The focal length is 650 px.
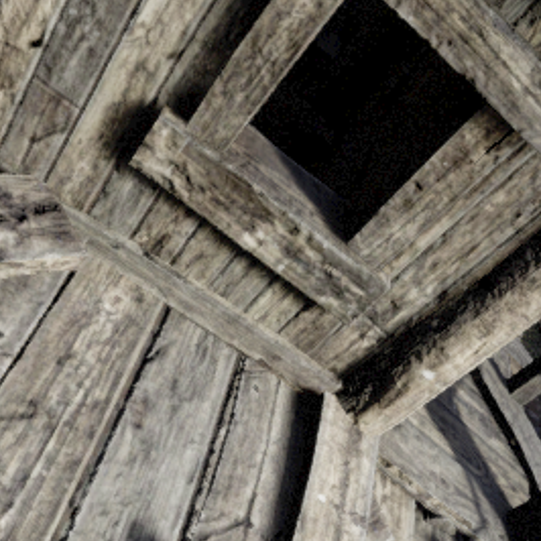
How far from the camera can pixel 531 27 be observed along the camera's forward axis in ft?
8.71

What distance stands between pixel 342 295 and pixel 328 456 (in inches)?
36.9

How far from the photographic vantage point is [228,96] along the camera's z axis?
2.87 m

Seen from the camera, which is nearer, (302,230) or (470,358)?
(302,230)

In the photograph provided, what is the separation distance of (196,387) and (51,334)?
80 centimetres

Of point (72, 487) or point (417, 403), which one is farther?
point (417, 403)

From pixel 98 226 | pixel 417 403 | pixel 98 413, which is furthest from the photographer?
pixel 417 403

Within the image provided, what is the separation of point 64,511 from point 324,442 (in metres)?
1.56

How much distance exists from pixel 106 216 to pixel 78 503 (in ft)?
4.70

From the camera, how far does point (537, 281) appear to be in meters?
3.11

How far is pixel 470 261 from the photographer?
10.6ft

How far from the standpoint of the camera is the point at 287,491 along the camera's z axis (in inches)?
133

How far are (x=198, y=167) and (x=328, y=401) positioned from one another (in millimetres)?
1607

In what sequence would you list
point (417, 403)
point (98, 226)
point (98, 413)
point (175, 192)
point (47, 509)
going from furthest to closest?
point (417, 403) → point (98, 226) → point (175, 192) → point (98, 413) → point (47, 509)

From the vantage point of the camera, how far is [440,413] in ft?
16.5

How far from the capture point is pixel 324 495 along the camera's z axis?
3.38 metres

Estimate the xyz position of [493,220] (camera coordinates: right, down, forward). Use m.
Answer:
(1.04, -0.21, 3.09)

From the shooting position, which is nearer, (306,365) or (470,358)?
(470,358)

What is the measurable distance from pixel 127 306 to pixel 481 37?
6.63 ft

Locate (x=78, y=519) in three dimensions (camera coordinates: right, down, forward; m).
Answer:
(-0.78, 1.02, 2.54)

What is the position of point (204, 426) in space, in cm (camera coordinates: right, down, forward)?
(-34, 81, 326)

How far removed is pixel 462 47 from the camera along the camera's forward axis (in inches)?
101

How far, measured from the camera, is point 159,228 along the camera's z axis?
11.0 feet
